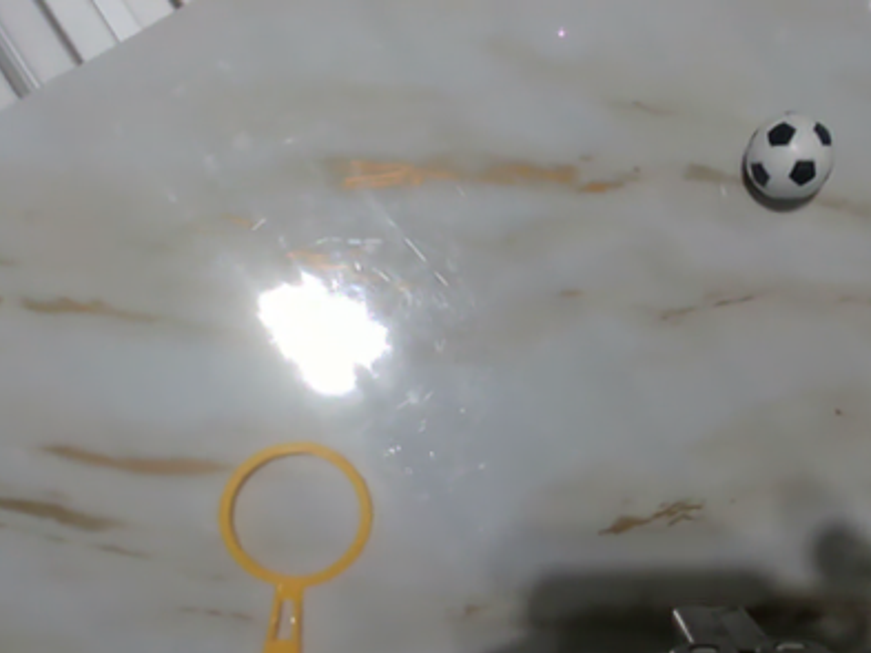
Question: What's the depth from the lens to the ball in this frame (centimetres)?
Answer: 40.6 cm

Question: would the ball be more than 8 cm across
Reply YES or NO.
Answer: NO

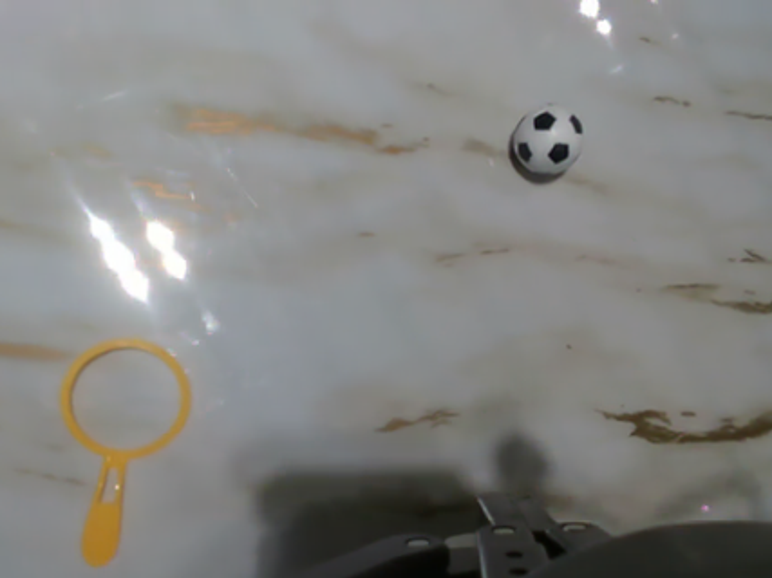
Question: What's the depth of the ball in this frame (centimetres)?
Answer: 41.7 cm

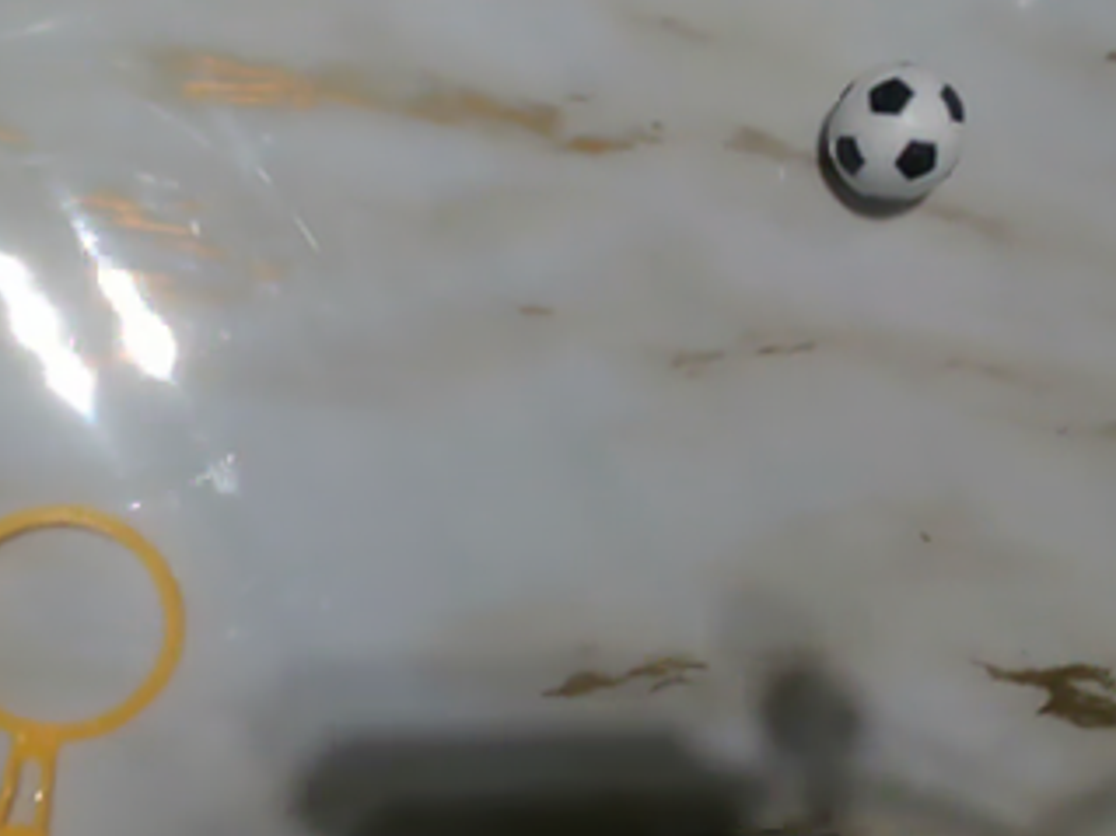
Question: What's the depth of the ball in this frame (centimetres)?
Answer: 40.9 cm

